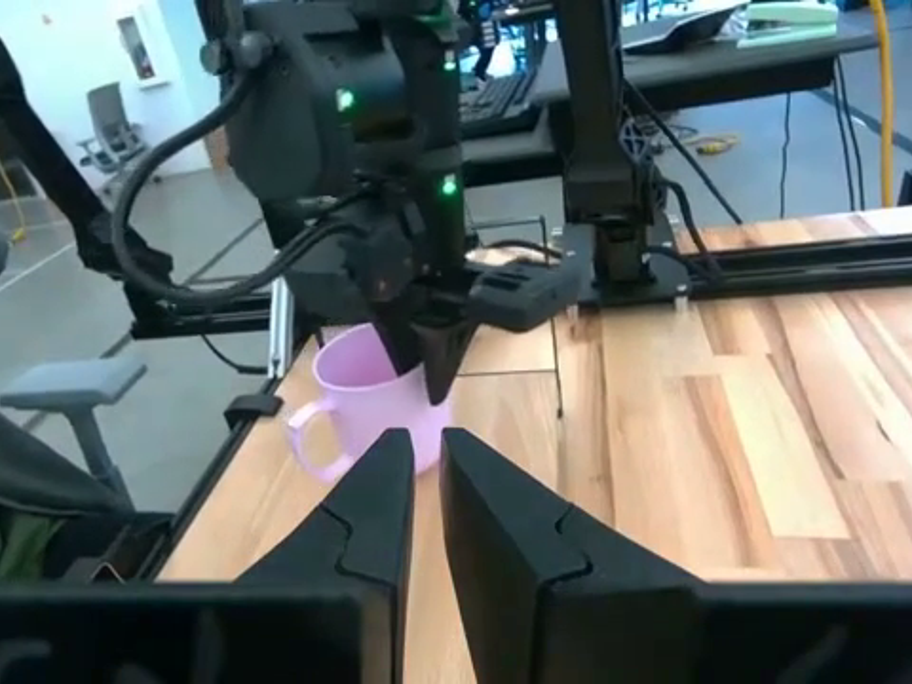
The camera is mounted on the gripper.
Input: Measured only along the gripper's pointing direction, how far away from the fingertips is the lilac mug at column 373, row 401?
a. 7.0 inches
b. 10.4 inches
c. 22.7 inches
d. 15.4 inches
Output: b. 10.4 inches
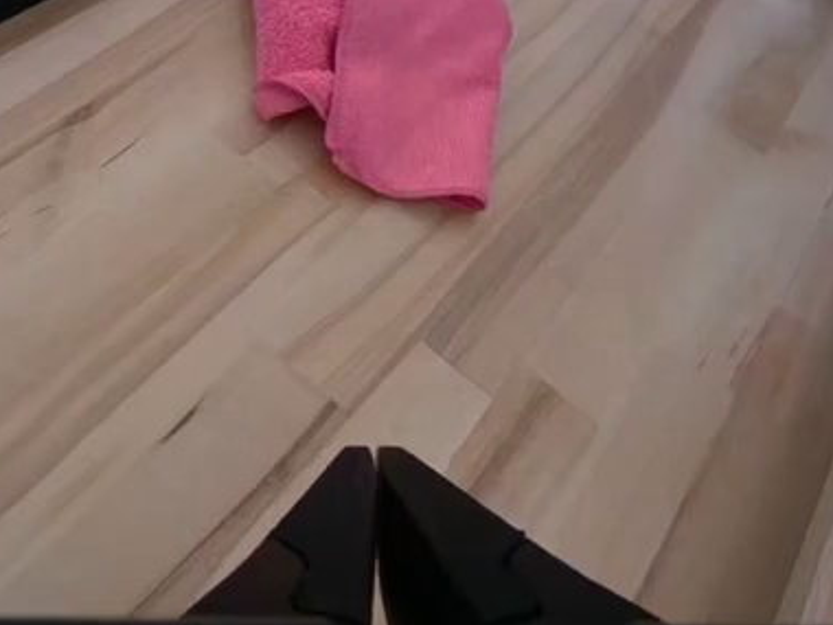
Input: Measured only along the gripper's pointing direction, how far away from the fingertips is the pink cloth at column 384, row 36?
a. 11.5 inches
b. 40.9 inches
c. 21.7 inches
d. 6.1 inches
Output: a. 11.5 inches
